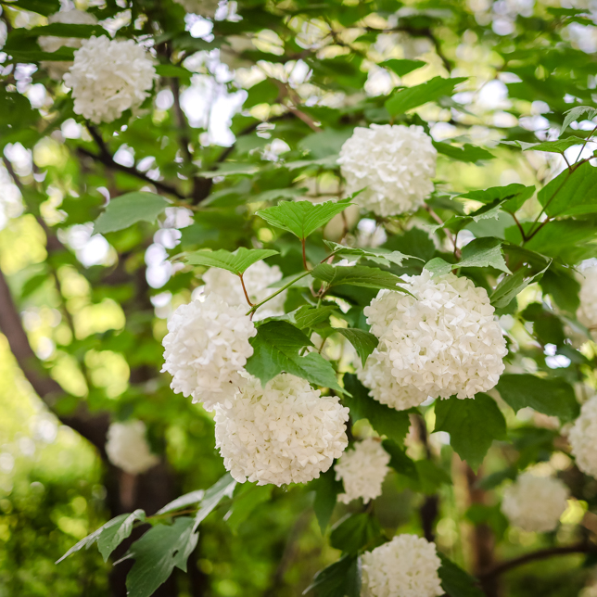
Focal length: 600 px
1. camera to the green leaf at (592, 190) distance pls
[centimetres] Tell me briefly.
Approximately 35.4 centimeters.
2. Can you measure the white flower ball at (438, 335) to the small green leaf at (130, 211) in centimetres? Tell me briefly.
Roughly 25.2 centimeters in a straight line.
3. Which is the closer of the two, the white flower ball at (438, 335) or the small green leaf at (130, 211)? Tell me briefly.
The white flower ball is nearer the lens.
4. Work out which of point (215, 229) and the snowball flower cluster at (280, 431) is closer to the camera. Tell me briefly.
The snowball flower cluster at (280, 431) is nearer the lens.
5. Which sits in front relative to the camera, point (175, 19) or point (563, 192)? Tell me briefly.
Point (563, 192), by the look of it.
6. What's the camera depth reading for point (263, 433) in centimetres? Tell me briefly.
That's 31.5 centimeters.
